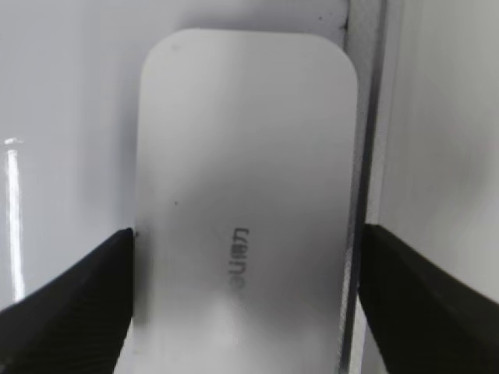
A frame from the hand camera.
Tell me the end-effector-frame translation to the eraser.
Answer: left by 0.0 centimetres, up by 2.3 centimetres and back by 0.4 centimetres
